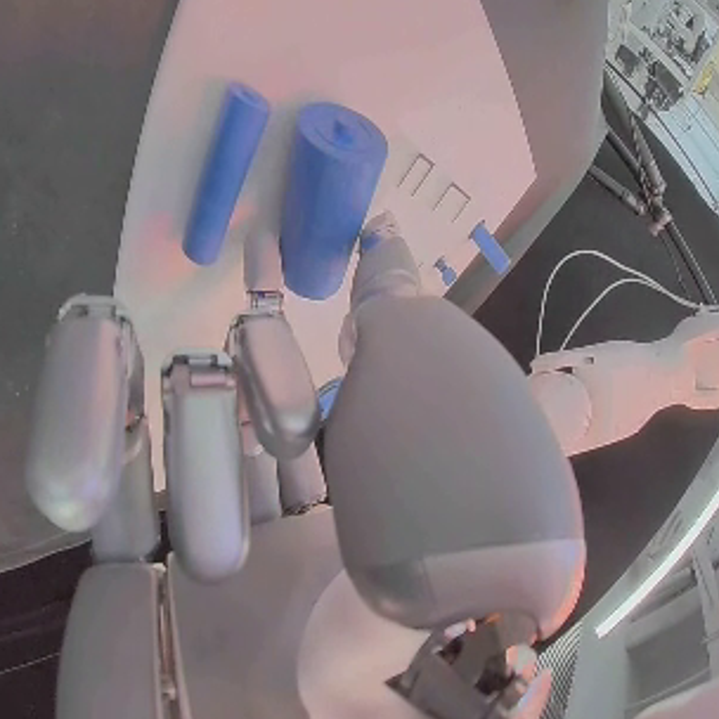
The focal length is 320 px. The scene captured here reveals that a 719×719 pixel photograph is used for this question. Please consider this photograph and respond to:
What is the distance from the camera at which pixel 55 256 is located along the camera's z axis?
0.240 feet

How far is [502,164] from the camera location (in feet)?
0.786

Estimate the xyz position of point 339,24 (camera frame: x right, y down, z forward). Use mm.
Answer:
(-5, -87, 81)

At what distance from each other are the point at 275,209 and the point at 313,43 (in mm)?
57

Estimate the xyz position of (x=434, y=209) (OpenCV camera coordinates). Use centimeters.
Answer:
(4.6, -7.2, 18.2)

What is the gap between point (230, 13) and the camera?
60mm

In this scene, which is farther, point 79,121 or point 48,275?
point 48,275

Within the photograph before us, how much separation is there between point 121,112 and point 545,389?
451 millimetres

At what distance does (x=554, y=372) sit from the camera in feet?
1.275

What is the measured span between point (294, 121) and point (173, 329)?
94 mm

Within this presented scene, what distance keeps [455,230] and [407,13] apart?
0.182 m

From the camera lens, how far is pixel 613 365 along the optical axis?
1.164 feet

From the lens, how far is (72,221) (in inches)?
2.80

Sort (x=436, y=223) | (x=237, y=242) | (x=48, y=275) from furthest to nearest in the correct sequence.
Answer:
(x=436, y=223)
(x=237, y=242)
(x=48, y=275)

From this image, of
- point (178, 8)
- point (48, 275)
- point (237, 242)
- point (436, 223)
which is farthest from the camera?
point (436, 223)

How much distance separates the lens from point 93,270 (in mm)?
88

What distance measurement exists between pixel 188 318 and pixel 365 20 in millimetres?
125

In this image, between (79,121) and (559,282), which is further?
(559,282)

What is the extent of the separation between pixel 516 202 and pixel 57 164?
1.343ft

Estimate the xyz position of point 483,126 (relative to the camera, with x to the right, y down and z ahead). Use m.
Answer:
(0.084, -0.120, 0.179)

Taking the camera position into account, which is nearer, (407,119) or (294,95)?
(294,95)

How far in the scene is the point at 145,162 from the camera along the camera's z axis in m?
0.074

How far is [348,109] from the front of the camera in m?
0.102
